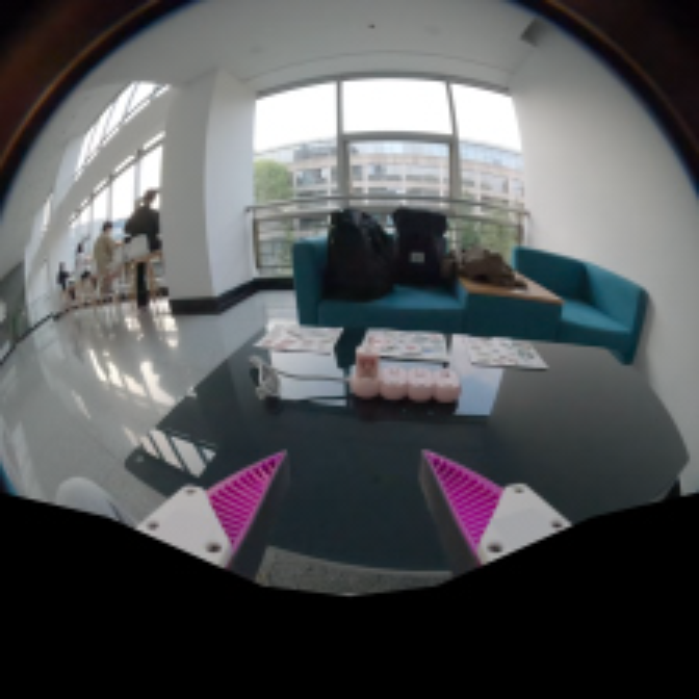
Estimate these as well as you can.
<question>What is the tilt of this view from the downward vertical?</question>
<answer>63 deg.</answer>
